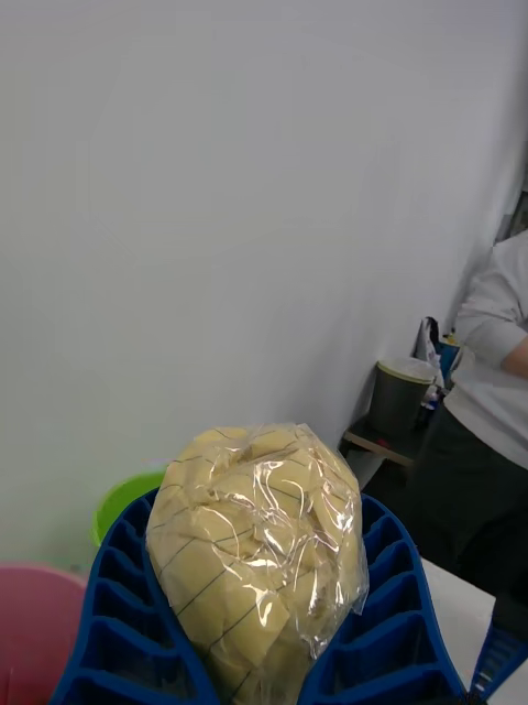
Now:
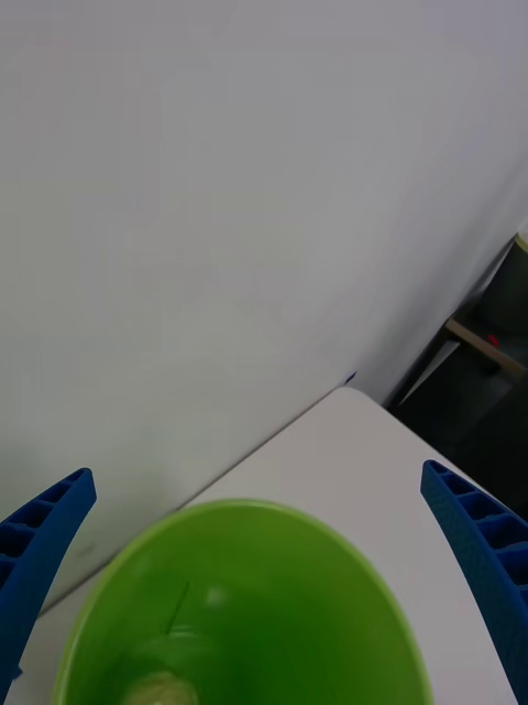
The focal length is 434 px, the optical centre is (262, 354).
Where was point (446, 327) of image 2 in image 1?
[346, 439]
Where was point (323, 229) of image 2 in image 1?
[209, 350]
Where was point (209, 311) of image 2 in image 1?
[150, 391]
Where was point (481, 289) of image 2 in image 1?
[366, 407]
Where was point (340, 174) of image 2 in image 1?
[211, 322]
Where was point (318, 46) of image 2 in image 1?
[187, 273]
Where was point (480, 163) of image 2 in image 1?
[308, 314]
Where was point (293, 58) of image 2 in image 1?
[177, 278]
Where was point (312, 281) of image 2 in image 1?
[209, 381]
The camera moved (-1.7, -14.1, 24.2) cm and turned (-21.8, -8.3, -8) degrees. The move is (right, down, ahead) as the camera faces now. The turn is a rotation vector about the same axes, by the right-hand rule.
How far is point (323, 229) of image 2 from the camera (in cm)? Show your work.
In image 1: (209, 350)
Lens distortion: small
Corrected for the turn = (209, 350) rotated by (21.8, 8.3, 8) degrees = (284, 173)
Parallax in y = 173 - 229 = -56 px
Pixels from centre = 173 - 354 = -181 px
Depth = (focal length × move down - pixels from centre × move ahead) / parallax = (434 × (-14.1) - (-181) × 24.2) / (-56) = (-6119.4 - (-4380.2)) / (-56) = -1739.2 / (-56) = 31.1 cm
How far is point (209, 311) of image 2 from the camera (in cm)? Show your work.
In image 1: (150, 391)
Lens distortion: small
Corrected for the turn = (150, 391) rotated by (21.8, 8.3, 8) degrees = (220, 211)
Parallax in y = 211 - 311 = -100 px
Pixels from centre = 211 - 354 = -143 px
Depth = (focal length × move down - pixels from centre × move ahead) / parallax = (434 × (-14.1) - (-143) × 24.2) / (-100) = (-6119.4 - (-3460.6)) / (-100) = -2658.8 / (-100) = 26.6 cm
